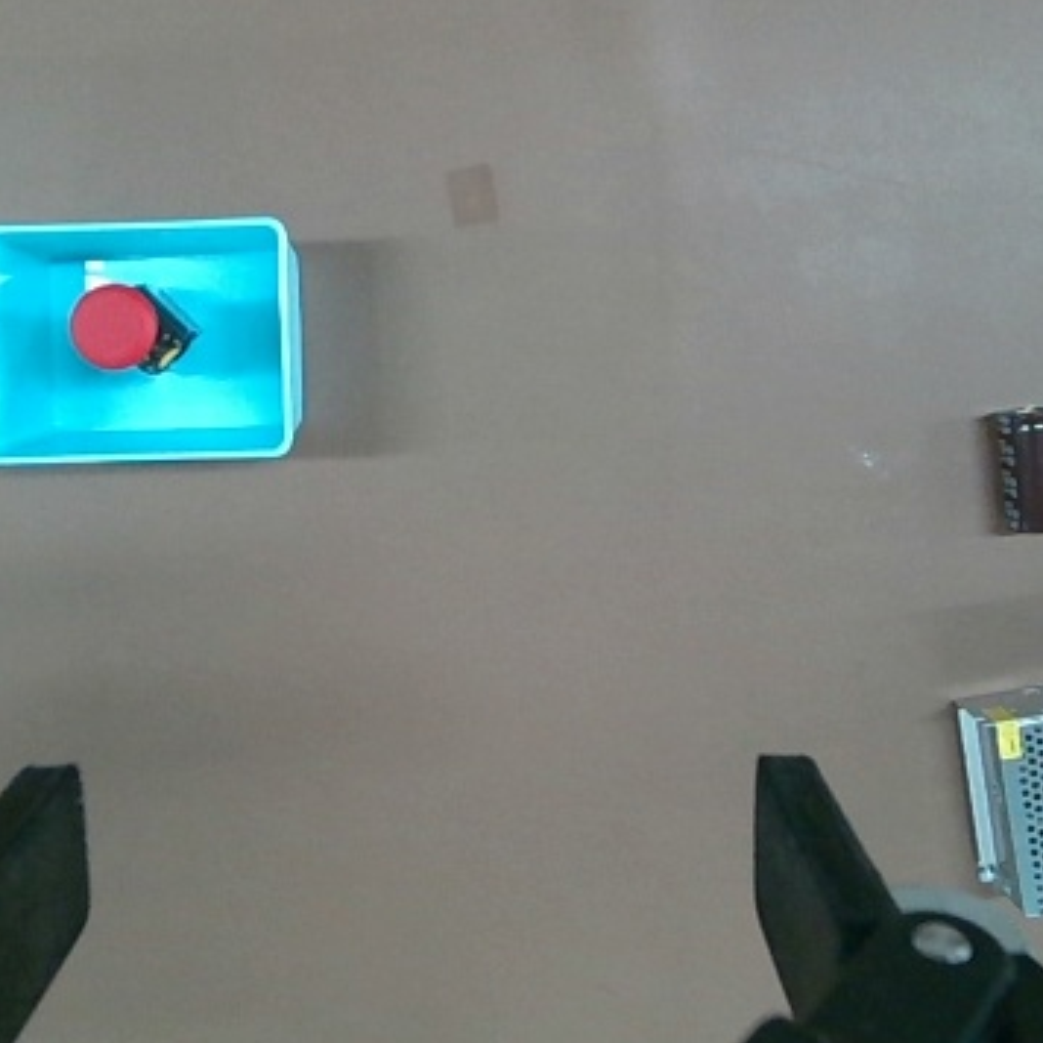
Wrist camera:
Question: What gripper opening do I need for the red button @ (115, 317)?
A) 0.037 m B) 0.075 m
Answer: A)

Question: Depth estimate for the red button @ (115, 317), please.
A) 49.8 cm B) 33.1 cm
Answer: A)

